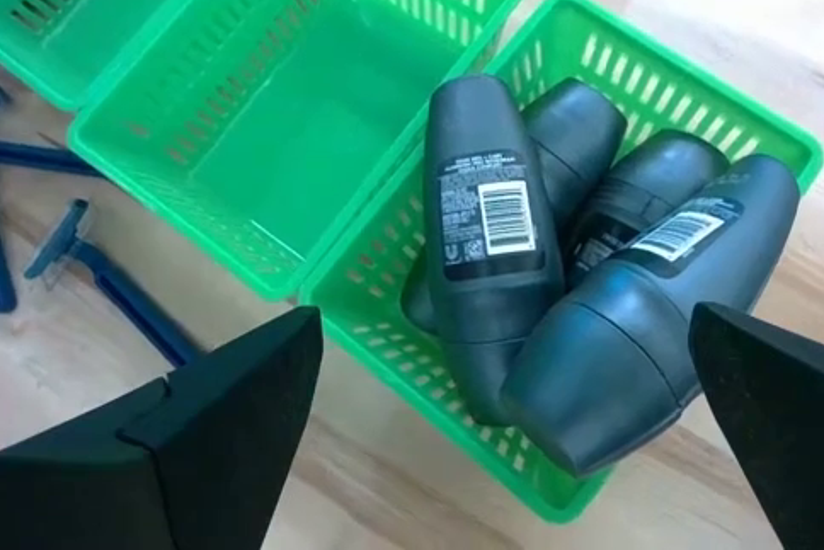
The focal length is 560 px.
Input: In this wrist-cam shot, is the green basket at pixel (x=574, y=41) right of the fingers? Yes or no?
Output: yes
Input: how far forward must the claw go to be level with the green basket at pixel (x=574, y=41)
Answer in mm. Number only.
Output: 132
Input: Up or down from the gripper's aim in the wrist cam: how far to the green basket at pixel (x=574, y=41)? Answer in mm. Number only. Positive means up.
Output: 53
